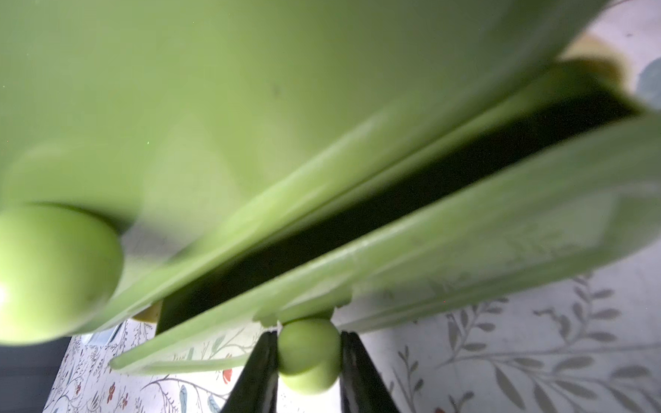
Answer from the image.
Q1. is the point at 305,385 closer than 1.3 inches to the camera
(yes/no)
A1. No.

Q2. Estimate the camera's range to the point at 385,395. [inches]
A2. The camera is 2.7 inches from the point at 385,395.

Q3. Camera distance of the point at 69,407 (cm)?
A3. Roughly 31.4 centimeters.

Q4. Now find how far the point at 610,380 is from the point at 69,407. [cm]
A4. roughly 53.1 centimeters

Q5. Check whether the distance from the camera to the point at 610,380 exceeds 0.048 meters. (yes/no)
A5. Yes.

